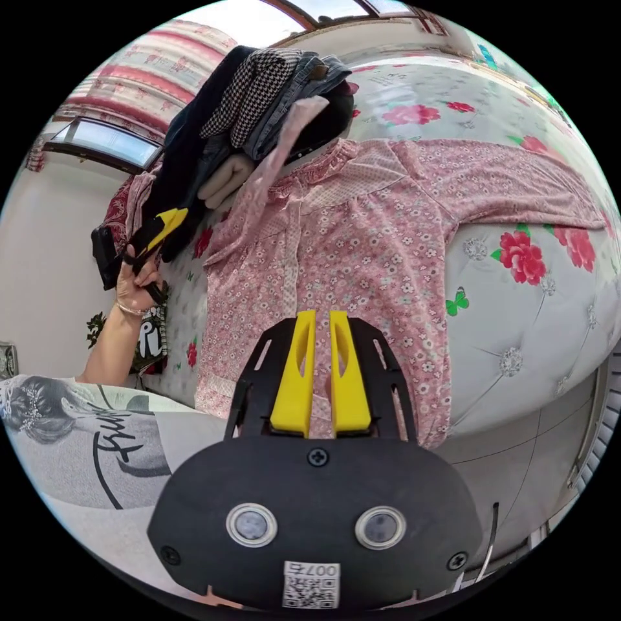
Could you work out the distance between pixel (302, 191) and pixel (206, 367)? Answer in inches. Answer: 17.7
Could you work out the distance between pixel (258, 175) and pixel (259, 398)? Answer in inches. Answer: 17.6
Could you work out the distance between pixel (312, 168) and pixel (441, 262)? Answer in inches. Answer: 11.6
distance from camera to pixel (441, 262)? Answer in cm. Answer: 17.8
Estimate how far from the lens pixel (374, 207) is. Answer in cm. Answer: 22.5
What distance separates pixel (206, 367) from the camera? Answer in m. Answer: 0.392
